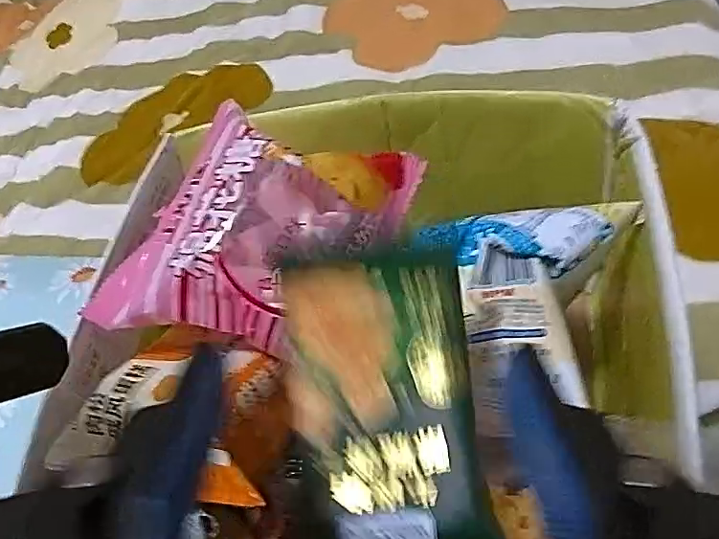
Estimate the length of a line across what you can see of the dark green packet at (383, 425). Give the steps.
True span ≈ 3.6 cm
Edges: (295, 432), (474, 418)
Span in the image = sqrt((474 - 295)^2 + (432 - 418)^2) = 180 px
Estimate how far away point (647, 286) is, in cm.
21.2
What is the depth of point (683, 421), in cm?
15.8
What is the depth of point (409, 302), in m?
0.122
